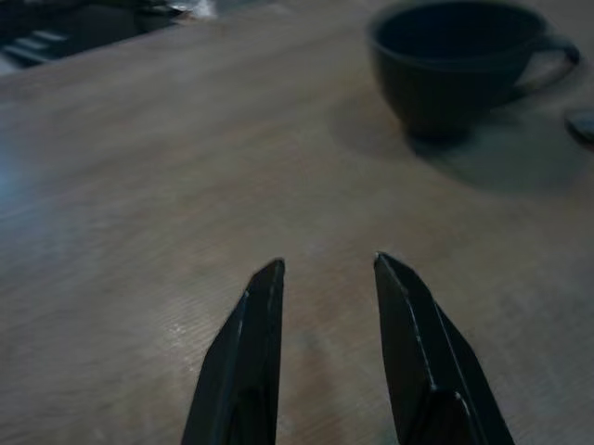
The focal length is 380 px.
(1) Is the point at x=381, y=127 set back farther from the camera than the point at x=322, y=268?
(A) No
(B) Yes
Solution: (B)
(2) What is the depth value of the point at x=159, y=372?
(A) 159 mm
(B) 99 mm
Solution: (A)
(3) Measure the straight-line distance from the point at x=546, y=147 to the point at x=109, y=343.
(A) 568 mm
(B) 267 mm
Solution: (B)
(4) How far is the point at x=248, y=244 from me, looking through this camera?
(A) 205 mm
(B) 95 mm
Solution: (A)
